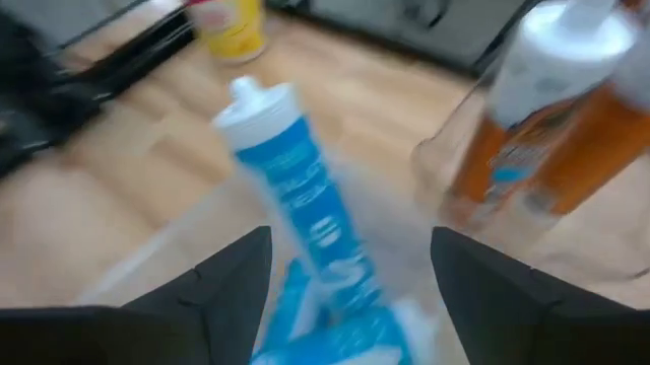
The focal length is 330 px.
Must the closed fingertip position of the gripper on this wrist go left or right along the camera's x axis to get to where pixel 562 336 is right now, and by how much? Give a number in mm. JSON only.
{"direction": "right", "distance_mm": 31}

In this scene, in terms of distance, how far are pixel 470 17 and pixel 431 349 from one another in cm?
50.5

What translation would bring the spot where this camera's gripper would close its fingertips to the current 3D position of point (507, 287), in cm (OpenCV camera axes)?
(2.9, 0.3, -4.0)

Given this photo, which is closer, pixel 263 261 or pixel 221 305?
pixel 221 305

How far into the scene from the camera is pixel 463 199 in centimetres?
27.7

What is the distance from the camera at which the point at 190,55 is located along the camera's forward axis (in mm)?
546

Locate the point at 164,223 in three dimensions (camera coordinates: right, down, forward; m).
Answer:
(-0.182, 0.046, 0.377)

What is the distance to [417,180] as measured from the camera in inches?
14.70

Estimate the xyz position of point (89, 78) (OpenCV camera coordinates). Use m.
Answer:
(-0.360, -0.164, 0.505)

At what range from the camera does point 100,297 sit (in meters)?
0.335

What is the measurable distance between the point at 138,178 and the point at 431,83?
1.343ft

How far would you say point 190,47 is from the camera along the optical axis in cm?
55.9

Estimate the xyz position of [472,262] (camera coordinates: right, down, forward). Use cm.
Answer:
(3.7, 1.9, 8.1)

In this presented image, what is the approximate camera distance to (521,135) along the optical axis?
0.648 ft

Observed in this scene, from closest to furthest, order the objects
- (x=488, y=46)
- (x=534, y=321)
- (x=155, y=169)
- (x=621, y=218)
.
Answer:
(x=534, y=321), (x=621, y=218), (x=155, y=169), (x=488, y=46)

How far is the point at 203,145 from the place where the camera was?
1.430 ft

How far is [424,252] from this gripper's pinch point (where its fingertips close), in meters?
0.241

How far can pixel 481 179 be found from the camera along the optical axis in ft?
0.807

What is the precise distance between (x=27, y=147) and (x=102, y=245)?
196 mm

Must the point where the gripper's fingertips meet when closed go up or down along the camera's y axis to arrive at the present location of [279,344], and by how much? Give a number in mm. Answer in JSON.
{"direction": "down", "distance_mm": 102}

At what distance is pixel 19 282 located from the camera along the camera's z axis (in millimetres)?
354

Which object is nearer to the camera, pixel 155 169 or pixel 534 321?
pixel 534 321

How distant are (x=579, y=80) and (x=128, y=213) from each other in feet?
1.418

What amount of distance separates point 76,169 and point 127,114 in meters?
0.106

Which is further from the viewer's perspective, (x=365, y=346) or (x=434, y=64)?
(x=434, y=64)

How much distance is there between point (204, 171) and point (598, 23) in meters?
0.383

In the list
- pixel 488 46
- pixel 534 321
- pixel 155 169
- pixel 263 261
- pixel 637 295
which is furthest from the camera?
pixel 488 46
